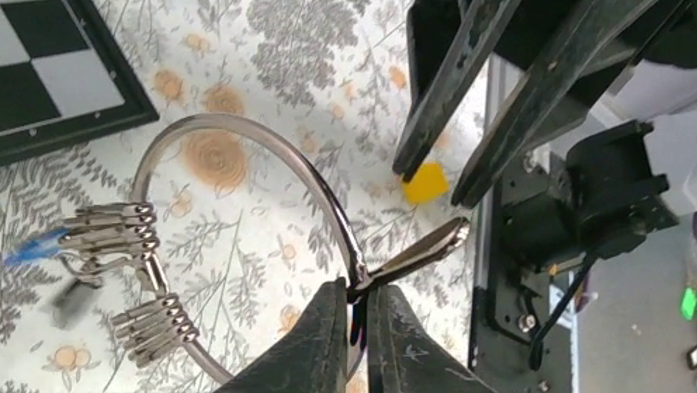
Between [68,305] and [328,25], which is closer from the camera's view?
[68,305]

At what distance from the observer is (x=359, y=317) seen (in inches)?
5.12

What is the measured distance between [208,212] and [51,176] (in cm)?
9.0

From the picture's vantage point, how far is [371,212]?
46.1 centimetres

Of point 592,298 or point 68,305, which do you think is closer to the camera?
point 68,305

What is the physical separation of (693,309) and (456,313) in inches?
16.11

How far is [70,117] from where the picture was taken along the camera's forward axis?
1.079 ft

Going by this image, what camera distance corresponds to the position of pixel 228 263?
14.65 inches

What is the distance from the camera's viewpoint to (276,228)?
1.322 ft

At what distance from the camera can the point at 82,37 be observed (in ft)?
1.154

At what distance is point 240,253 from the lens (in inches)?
14.98

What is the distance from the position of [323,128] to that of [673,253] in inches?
20.52

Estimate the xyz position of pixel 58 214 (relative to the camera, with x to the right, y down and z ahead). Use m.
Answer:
(-0.153, 0.010, 0.325)

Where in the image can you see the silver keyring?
[225, 122]

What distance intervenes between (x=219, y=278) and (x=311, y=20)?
9.68 inches

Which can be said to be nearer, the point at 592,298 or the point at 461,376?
the point at 461,376

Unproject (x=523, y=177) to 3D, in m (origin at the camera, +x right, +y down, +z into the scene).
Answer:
(0.171, -0.018, 0.584)

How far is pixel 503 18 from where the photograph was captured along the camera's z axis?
0.440ft
